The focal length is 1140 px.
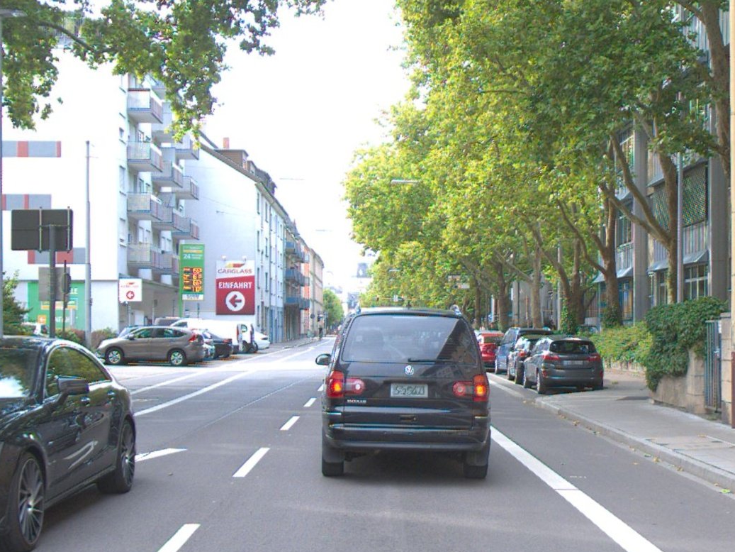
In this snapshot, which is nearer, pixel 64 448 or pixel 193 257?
pixel 64 448

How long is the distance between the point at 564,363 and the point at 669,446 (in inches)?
573

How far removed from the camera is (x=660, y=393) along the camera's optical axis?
70.7 feet

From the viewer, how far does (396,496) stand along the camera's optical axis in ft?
33.8

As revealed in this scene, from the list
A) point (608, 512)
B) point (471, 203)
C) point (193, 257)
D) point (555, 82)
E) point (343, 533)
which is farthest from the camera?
point (193, 257)

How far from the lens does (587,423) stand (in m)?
19.6

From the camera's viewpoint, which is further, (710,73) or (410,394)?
(710,73)

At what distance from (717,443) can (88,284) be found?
46.4 m

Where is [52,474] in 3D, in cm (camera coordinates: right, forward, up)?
(-224, 825, -135)

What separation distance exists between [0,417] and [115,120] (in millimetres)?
58914

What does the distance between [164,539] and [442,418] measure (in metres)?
3.43

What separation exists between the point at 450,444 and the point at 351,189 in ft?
181

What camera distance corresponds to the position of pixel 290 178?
58.5m

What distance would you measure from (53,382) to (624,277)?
170 feet

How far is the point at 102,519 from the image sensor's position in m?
9.22

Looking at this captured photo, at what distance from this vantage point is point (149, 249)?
221 ft

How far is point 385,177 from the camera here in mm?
65791

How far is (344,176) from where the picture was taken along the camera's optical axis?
8034 cm

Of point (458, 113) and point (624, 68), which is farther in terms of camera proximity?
point (458, 113)

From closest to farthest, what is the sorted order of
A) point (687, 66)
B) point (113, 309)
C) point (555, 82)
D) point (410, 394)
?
point (410, 394), point (687, 66), point (555, 82), point (113, 309)

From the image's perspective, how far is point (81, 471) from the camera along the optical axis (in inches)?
355

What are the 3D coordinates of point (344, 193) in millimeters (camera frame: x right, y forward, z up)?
(-1316, 65317, 4439)

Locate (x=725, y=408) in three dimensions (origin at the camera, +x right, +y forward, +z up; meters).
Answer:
(5.62, 17.66, -1.97)
